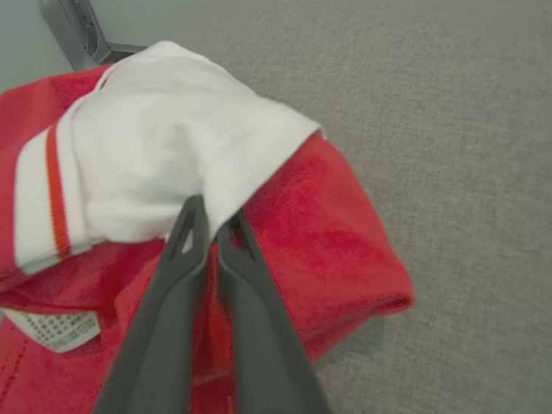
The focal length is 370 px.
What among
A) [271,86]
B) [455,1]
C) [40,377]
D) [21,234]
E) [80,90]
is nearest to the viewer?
[21,234]

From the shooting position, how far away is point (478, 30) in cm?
23.5

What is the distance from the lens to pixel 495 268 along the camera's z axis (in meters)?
0.150

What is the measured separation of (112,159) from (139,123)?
0.045 ft

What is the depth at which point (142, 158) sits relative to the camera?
101mm

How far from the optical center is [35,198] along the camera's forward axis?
0.099 m

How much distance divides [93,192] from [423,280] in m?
0.121

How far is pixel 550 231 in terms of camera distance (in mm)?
157

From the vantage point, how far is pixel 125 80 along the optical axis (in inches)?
5.36

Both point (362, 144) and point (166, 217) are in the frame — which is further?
point (362, 144)

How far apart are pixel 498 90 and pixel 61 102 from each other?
0.731 feet

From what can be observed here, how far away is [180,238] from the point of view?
8.6 centimetres

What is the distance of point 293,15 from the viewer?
263 millimetres

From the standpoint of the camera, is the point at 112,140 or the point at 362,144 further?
the point at 362,144

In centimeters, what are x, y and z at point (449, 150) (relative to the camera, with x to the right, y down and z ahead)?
(7.8, -2.6, 18.1)

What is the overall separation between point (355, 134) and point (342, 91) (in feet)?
0.111

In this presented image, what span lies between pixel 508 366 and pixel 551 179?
8.3 centimetres

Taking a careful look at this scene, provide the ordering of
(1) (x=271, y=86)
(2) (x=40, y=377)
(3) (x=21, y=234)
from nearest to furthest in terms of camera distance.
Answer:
1. (3) (x=21, y=234)
2. (2) (x=40, y=377)
3. (1) (x=271, y=86)

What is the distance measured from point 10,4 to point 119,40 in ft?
0.884

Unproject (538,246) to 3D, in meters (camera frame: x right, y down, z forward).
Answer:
(0.096, 0.014, 0.154)

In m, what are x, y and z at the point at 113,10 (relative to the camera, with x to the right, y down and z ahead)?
(-0.336, -0.416, 0.689)

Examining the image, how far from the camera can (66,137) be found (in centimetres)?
10.7
